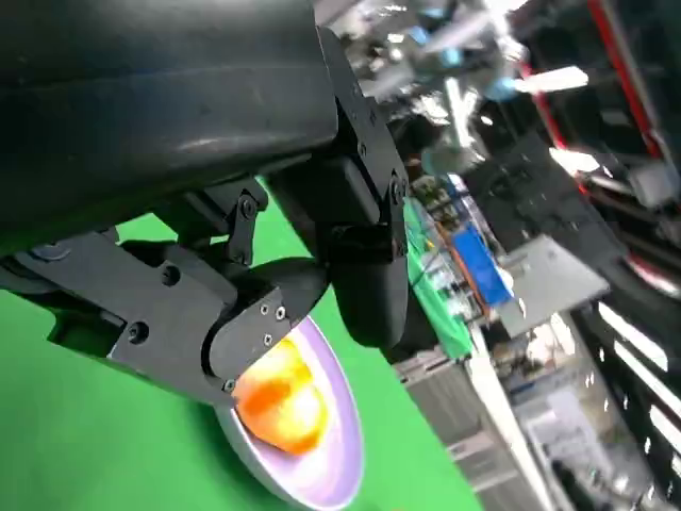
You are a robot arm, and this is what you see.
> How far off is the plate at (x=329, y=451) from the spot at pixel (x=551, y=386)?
About 4.90 m
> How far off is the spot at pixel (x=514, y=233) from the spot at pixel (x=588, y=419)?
About 3.17 m
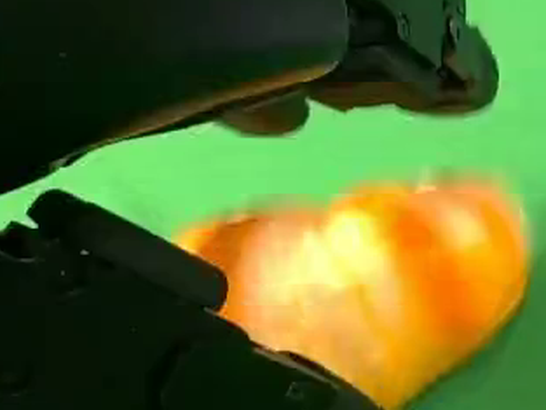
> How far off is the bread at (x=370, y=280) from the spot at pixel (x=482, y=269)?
About 0.03 m
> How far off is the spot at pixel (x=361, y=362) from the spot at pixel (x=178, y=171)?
About 0.27 m
